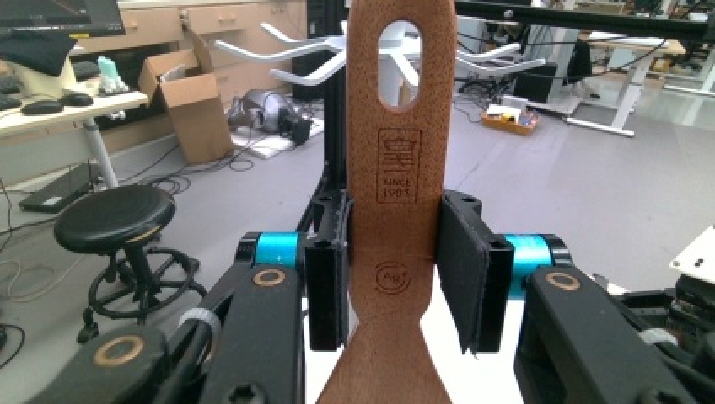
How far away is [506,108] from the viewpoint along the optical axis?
2.98 m

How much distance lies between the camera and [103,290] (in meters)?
1.28

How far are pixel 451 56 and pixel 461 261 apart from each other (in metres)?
0.05

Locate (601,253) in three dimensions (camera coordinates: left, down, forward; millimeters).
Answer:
(-1110, 235, 1658)

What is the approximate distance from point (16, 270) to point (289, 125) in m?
1.57

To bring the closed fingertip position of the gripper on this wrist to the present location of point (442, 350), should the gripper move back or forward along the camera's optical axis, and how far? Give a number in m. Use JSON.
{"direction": "forward", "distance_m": 0.385}

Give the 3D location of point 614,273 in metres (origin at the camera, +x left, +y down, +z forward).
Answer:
(-1.096, 0.306, 1.550)

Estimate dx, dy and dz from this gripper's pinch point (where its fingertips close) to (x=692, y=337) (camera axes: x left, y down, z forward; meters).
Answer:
(-0.325, 0.128, 0.251)

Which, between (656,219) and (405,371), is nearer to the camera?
(405,371)

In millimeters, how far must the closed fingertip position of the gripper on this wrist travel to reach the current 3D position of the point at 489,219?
1865

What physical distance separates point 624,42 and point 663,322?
10.156ft

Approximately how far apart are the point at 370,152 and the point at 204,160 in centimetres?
237.6

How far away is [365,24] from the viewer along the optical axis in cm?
8.4

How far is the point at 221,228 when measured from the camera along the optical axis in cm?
171.8

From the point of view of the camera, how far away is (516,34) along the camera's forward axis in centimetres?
363.1

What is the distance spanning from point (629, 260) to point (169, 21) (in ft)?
9.32

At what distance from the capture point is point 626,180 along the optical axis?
2248 millimetres

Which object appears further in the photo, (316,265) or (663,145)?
(663,145)

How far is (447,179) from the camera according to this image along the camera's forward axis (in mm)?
2184

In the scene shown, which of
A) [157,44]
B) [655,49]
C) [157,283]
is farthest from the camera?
[655,49]

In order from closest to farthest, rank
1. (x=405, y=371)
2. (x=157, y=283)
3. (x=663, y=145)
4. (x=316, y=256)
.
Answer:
(x=316, y=256) → (x=405, y=371) → (x=157, y=283) → (x=663, y=145)

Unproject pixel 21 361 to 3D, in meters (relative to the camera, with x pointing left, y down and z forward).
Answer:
(1.047, 0.496, 1.133)

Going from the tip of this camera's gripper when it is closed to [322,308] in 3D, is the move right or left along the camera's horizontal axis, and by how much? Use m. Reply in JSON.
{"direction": "left", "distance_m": 0.017}

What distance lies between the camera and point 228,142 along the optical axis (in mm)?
2278

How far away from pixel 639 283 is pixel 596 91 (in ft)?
9.29

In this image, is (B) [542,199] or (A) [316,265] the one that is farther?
(B) [542,199]

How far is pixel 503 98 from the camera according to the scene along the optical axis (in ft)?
10.18
